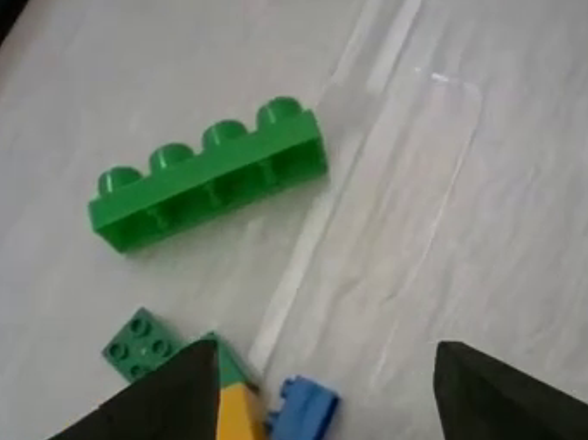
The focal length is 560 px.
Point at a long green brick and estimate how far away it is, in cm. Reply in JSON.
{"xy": [245, 166], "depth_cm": 28.2}
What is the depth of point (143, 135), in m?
0.34
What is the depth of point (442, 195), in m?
0.29
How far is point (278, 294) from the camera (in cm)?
29.5
